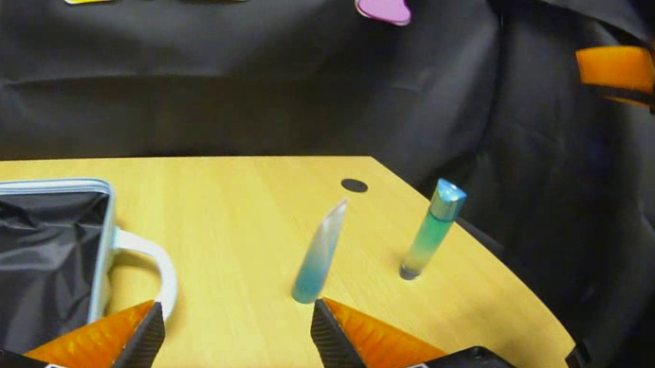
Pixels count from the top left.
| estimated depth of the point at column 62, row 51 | 0.312 m |
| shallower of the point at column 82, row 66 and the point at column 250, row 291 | the point at column 250, row 291 |
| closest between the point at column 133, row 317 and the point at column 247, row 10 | the point at column 133, row 317 |
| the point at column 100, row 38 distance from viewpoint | 0.337 m |
